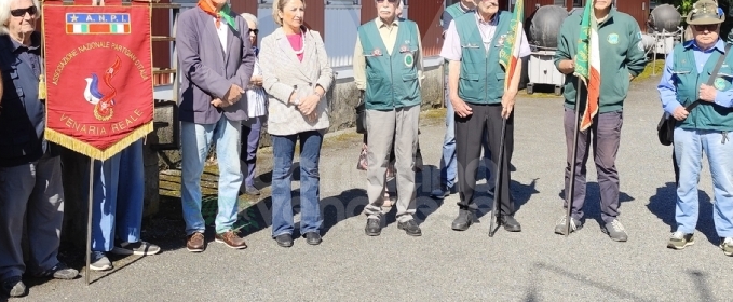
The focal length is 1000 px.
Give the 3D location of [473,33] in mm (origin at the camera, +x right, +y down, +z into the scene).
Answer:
(767, -841, 7153)

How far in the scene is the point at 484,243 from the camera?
23.0ft

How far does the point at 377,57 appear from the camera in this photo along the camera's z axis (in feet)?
23.0

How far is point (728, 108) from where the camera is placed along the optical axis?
6.74 meters

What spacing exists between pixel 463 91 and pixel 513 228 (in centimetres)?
106

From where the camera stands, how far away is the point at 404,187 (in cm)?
725

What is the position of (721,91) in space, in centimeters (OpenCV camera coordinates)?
(237, -40, 670)

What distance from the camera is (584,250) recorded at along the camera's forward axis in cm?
683

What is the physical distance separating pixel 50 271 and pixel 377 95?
8.35 feet

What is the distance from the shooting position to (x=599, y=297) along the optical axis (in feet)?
19.0

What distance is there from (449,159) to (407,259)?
95.0 inches

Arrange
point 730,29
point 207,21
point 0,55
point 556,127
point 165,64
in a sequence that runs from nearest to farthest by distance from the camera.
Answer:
point 0,55 → point 207,21 → point 165,64 → point 556,127 → point 730,29

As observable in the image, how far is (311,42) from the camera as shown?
6811 millimetres

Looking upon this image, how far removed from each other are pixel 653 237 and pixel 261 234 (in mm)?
2817

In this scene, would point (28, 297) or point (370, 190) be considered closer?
point (28, 297)

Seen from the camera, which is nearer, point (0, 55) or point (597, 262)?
point (0, 55)

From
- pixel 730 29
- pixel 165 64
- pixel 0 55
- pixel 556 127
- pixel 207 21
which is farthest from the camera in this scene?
pixel 730 29

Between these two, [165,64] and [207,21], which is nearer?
[207,21]

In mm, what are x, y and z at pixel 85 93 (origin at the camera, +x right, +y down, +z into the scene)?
(-1618, -333, 5710)

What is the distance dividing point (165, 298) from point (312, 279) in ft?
2.96

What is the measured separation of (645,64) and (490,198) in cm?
182

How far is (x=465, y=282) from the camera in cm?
603

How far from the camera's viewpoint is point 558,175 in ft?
32.1
